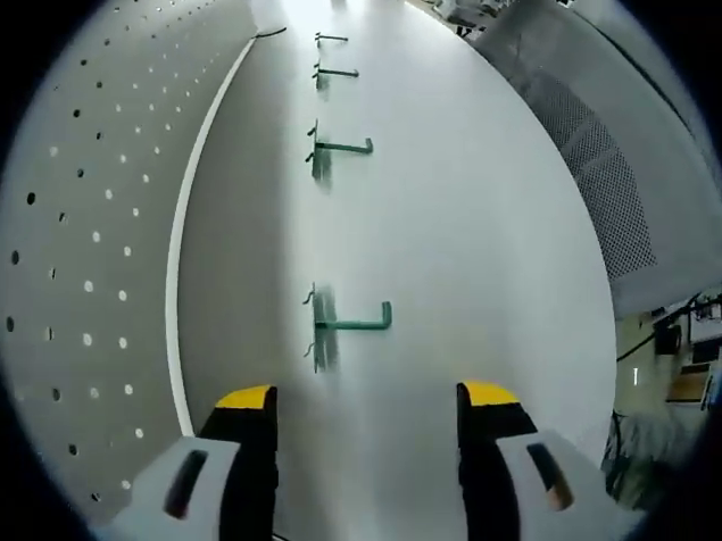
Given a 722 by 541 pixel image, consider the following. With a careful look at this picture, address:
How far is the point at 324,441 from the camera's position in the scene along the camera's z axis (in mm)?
112

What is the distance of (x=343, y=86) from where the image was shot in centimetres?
18.1

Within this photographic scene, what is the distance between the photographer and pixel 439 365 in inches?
4.81

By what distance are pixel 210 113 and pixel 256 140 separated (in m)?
0.092

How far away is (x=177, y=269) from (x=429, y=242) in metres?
0.174

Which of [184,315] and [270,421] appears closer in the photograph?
[270,421]

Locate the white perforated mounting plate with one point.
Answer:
(88,248)

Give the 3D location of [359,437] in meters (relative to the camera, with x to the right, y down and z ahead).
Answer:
(-0.001, 0.094, 0.113)

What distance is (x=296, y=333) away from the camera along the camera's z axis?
5.02 inches

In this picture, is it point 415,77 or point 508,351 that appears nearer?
point 508,351

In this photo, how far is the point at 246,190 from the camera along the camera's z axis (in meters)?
0.151

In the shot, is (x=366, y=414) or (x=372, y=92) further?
(x=372, y=92)

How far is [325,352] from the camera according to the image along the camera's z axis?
0.125m

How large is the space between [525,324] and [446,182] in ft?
0.358

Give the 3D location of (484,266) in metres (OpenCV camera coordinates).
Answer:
(0.077, -0.003, 0.135)

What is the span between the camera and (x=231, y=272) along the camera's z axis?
0.448ft

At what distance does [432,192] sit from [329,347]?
11.6 centimetres

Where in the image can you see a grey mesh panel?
[599, 168]

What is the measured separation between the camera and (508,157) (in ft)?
0.518
